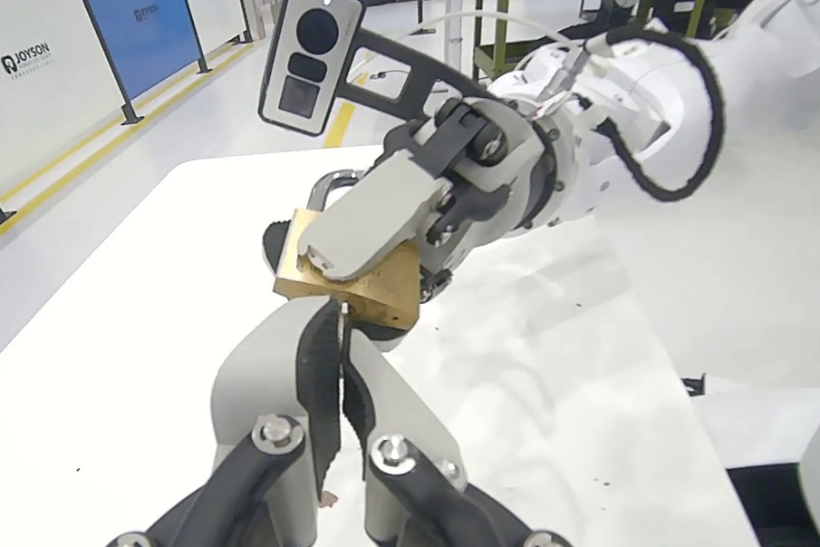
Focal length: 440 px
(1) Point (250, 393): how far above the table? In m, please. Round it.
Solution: approx. 0.18 metres
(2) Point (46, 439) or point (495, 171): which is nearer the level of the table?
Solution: point (46, 439)
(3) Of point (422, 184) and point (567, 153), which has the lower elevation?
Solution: point (567, 153)
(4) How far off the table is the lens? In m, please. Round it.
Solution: approx. 0.26 metres
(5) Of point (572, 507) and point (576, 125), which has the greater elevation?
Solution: point (576, 125)
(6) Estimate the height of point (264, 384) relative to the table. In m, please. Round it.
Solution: approx. 0.18 metres
